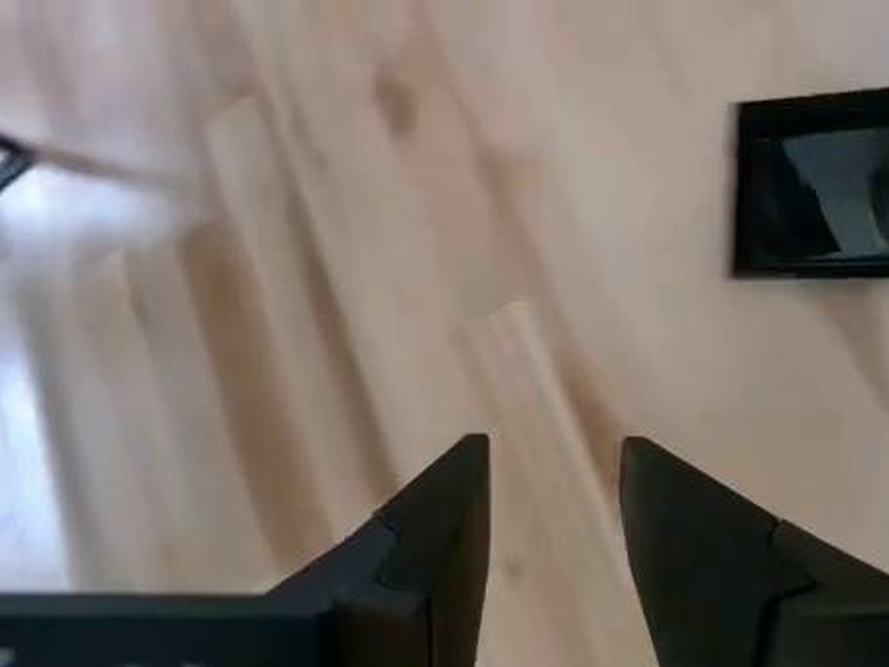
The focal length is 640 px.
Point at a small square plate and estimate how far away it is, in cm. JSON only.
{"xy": [840, 150], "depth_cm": 21.7}
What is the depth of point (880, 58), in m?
0.224
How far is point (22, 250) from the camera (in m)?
0.413
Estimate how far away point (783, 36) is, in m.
0.237
